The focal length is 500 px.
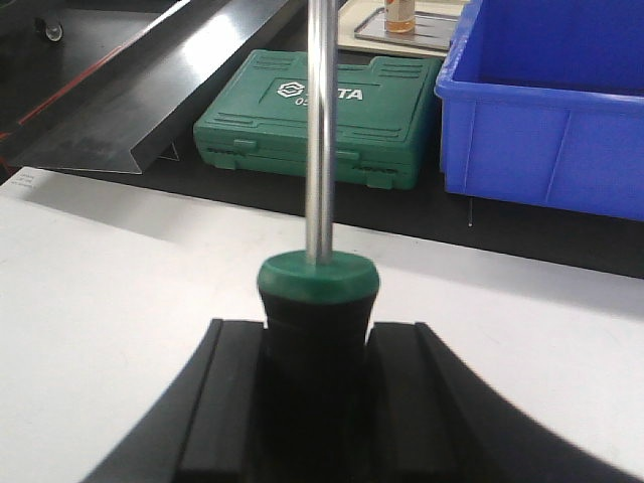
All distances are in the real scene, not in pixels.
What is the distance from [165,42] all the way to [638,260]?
985mm

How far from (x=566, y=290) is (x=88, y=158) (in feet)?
2.325

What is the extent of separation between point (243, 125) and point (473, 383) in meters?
0.685

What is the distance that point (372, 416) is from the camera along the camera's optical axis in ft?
0.307

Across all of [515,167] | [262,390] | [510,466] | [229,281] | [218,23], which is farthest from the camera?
[218,23]

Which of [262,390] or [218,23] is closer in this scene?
[262,390]

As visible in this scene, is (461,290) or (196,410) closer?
(196,410)

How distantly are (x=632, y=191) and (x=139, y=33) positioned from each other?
3.236 ft

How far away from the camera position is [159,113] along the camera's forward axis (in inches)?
34.01

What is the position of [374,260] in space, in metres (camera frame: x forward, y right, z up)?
(0.671, 0.072, -0.047)

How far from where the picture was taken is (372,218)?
71.0 cm

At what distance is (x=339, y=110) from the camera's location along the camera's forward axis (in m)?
0.741

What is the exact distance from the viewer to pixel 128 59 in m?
1.042

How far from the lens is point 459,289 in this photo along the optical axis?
0.624 meters

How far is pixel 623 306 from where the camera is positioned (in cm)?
58.4

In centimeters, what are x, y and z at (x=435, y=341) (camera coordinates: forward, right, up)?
(10.6, 2.4, -2.5)

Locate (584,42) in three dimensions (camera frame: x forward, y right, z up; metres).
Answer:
(0.793, 0.415, 0.289)

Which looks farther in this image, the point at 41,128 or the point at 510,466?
the point at 41,128

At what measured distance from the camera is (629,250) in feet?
2.019

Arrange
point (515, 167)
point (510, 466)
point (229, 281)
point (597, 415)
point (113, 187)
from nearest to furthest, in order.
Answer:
point (510, 466) → point (597, 415) → point (515, 167) → point (229, 281) → point (113, 187)

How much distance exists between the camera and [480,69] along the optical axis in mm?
873

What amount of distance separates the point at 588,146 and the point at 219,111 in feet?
1.666

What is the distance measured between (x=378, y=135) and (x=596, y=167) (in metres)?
0.266
